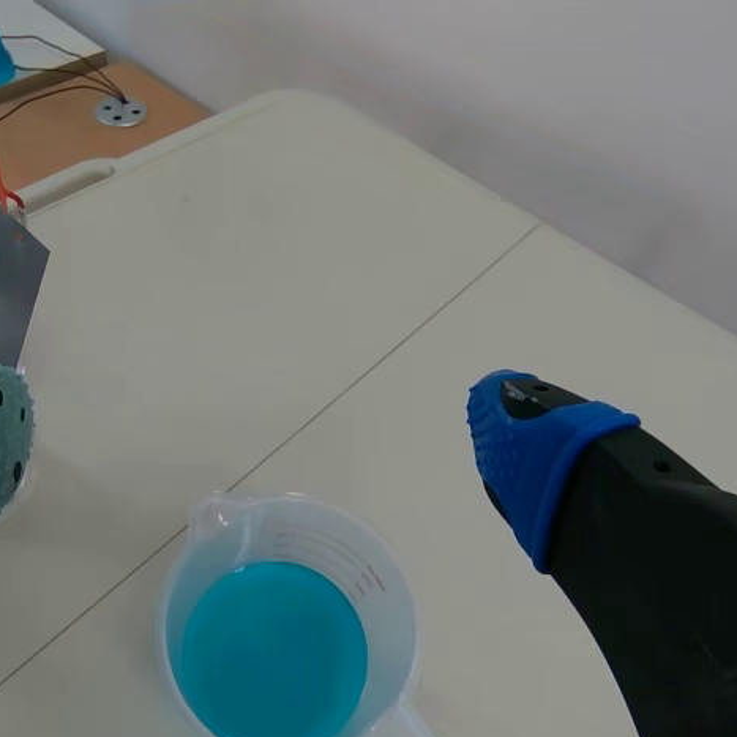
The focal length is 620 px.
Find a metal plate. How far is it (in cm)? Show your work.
Location: (111, 111)
Endpoints: (95, 109), (145, 116)
Apparent size = √((145 - 95)² + (116 - 109)²) = 50 px
Actual size ≈ 7.3 cm
Distance from the camera = focal length · actual size / apparent size = 620 · 7.3 / 50 = 90.5 cm
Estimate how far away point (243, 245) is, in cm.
44.1
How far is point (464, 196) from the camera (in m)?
0.497
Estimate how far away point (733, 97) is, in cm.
47.6
